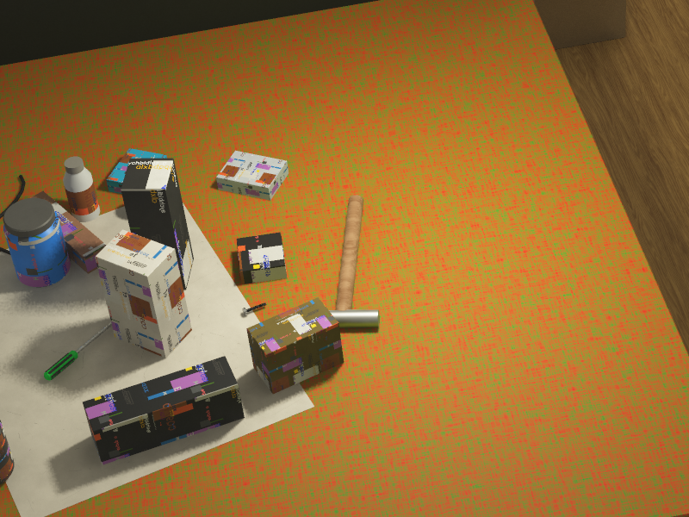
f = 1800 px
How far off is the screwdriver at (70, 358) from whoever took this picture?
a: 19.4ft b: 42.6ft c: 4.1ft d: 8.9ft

d

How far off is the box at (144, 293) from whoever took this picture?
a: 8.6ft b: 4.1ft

a

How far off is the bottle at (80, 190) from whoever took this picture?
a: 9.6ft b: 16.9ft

a

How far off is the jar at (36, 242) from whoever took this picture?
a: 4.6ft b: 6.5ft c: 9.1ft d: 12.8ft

c

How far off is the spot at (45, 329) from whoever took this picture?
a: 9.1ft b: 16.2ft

a

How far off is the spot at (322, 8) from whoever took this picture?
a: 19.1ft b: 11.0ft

b

